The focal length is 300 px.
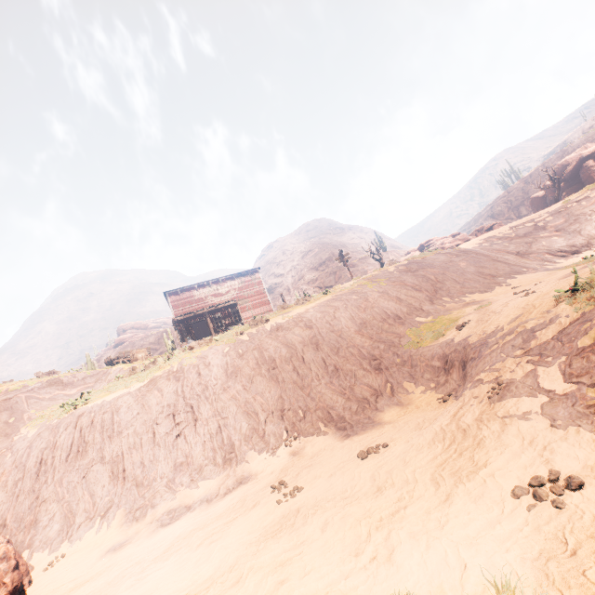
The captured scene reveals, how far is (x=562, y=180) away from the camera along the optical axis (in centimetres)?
3350

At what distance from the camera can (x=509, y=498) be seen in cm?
387

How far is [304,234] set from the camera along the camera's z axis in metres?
78.7

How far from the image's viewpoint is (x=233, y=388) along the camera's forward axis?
12844mm

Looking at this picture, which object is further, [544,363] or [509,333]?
[509,333]

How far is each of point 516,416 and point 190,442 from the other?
10778 millimetres

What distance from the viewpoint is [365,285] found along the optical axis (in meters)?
19.0

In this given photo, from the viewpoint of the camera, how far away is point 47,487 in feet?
36.5

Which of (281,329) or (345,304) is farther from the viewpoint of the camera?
(345,304)

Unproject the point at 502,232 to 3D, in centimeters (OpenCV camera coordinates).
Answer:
(1971, -621, 2861)

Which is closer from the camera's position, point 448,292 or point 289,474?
point 289,474

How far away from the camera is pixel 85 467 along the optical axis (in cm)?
1128

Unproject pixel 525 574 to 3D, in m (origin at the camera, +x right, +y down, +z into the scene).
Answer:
(2.20, 2.66, 2.86)

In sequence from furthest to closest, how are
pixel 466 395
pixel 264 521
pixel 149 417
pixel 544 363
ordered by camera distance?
pixel 149 417 → pixel 466 395 → pixel 264 521 → pixel 544 363

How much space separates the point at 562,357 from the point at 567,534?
131 inches

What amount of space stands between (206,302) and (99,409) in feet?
62.1

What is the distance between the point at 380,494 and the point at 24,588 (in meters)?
9.75

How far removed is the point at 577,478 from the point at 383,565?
256cm

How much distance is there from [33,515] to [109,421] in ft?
11.4

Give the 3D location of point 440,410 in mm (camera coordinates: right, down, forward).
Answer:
(4077, 3227, 8500)

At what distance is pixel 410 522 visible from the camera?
4.23 meters

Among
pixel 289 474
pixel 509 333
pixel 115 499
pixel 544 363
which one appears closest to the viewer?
pixel 544 363

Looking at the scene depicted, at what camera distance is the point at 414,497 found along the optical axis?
15.7ft
